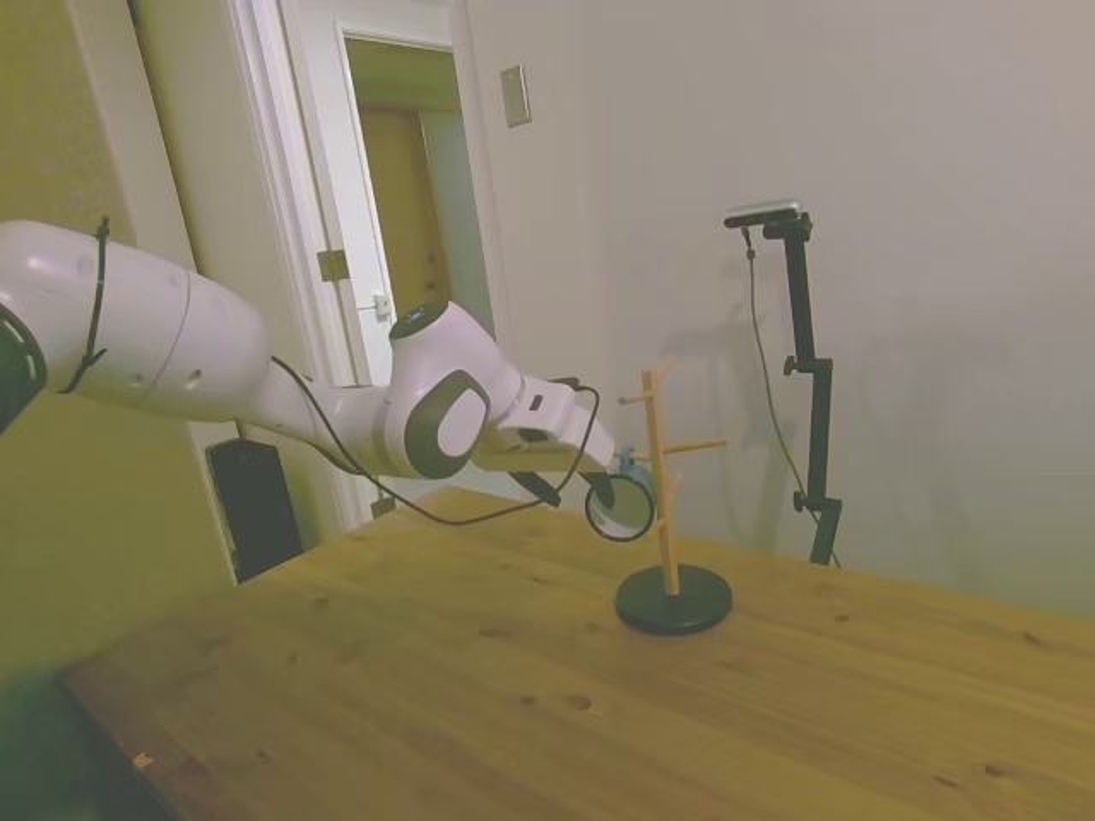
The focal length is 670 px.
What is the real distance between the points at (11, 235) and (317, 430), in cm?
30.8
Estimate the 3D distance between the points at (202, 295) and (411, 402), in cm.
21.0
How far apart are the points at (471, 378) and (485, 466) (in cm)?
22.3
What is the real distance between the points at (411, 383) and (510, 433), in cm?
13.4
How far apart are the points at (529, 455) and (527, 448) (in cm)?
1.1
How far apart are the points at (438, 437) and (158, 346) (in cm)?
25.0
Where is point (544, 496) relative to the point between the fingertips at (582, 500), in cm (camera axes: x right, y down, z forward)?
-5.0, -0.4, 0.7
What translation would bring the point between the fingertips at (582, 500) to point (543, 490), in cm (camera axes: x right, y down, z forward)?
-5.2, -1.4, -0.1
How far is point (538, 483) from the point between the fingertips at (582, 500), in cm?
6.4
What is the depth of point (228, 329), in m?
0.477
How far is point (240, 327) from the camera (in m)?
0.486
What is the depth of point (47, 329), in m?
0.403
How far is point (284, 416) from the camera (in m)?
0.635
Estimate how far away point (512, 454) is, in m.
0.803
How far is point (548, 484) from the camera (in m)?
0.886
